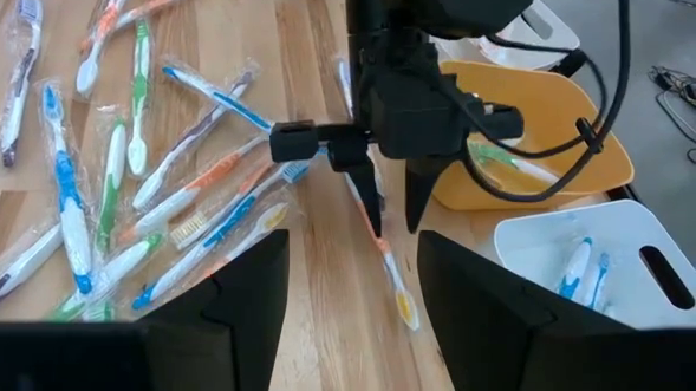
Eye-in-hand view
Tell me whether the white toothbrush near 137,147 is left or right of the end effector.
Left for the white toothbrush near 137,147.
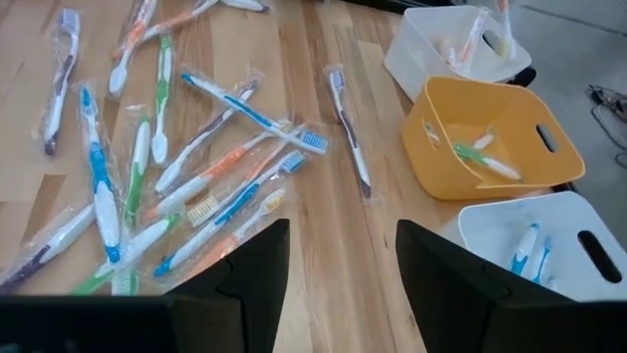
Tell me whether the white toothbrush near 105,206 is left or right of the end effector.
Left for the white toothbrush near 105,206.
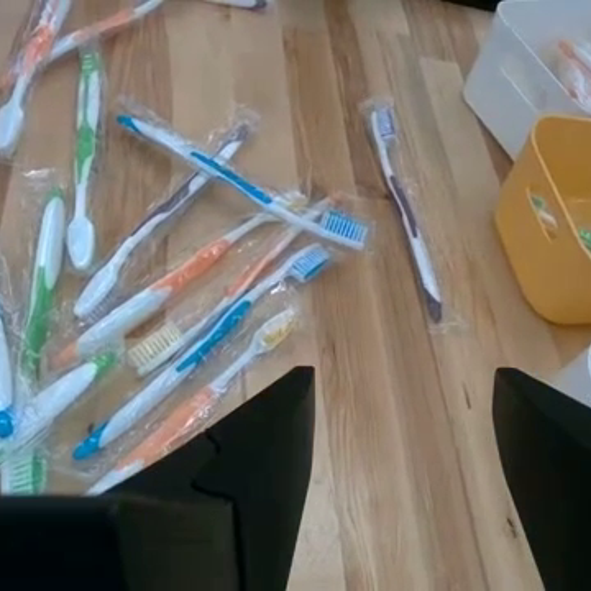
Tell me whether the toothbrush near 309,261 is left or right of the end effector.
Left for the toothbrush near 309,261.
